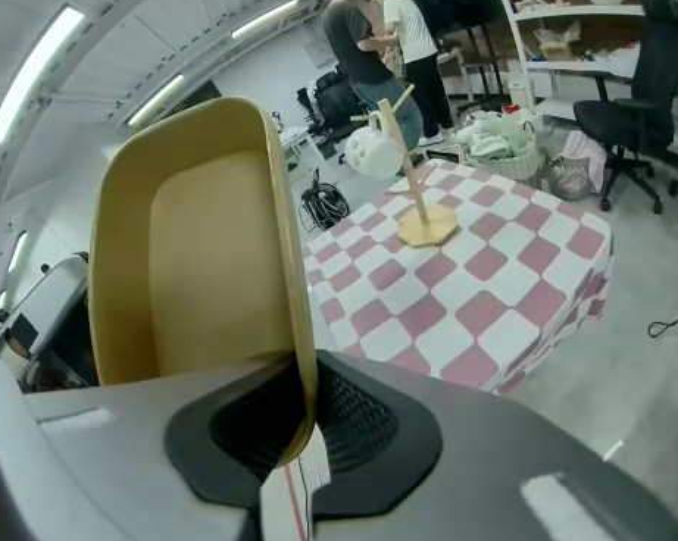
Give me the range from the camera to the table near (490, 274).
Around 41.7 centimeters.
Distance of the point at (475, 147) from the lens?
Around 94.4 centimeters.
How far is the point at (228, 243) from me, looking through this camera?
Around 11.9 centimeters.
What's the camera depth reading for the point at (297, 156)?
Around 402.6 centimeters.
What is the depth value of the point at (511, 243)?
Around 42.9 centimeters.
